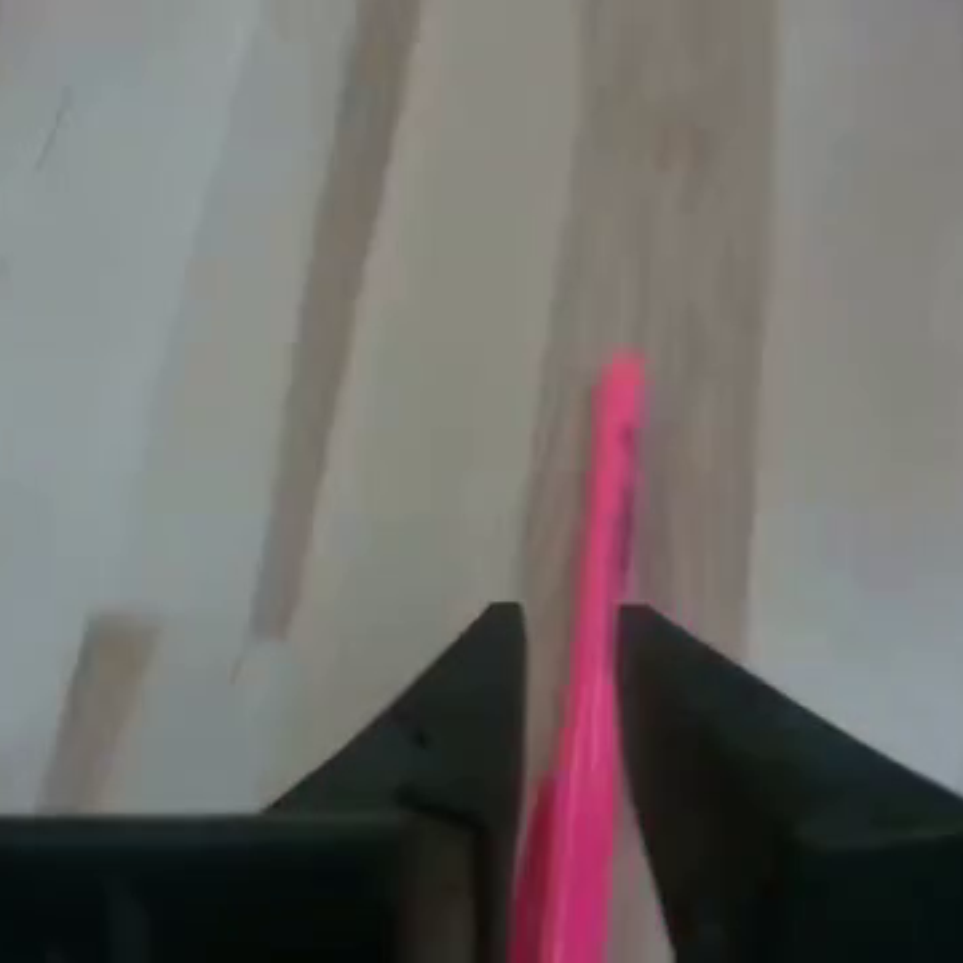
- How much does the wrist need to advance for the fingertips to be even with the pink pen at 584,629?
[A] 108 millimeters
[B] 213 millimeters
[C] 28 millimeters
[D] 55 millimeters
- D
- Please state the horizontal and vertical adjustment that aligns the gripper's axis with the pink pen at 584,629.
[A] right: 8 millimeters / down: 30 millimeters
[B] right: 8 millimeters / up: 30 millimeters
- A
